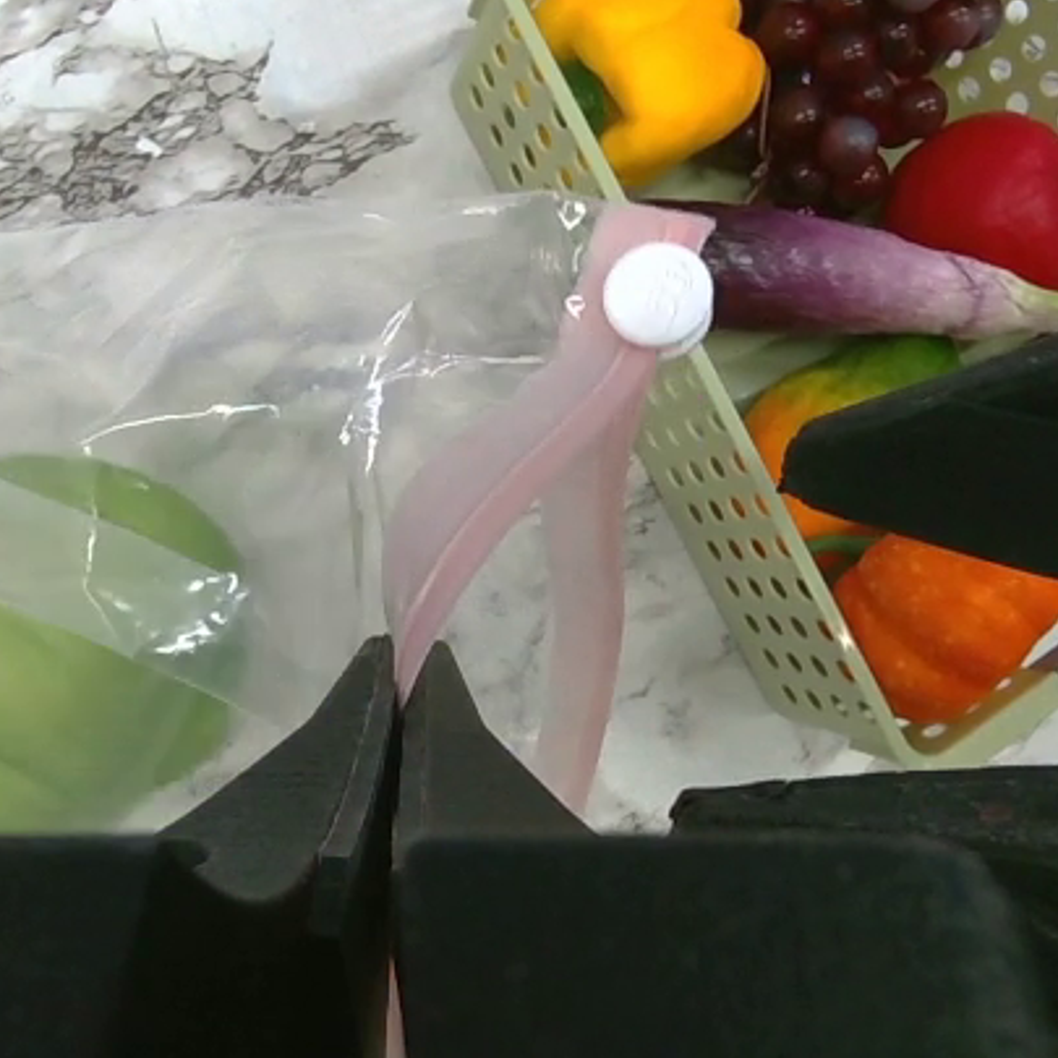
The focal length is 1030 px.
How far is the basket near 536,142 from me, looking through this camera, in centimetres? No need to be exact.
32 cm
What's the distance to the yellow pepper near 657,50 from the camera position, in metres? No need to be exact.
0.31 m
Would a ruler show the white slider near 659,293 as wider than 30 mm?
no
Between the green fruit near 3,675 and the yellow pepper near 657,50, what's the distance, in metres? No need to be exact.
0.28 m
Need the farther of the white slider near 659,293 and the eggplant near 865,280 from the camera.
the eggplant
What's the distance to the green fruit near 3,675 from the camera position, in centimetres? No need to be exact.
32 cm
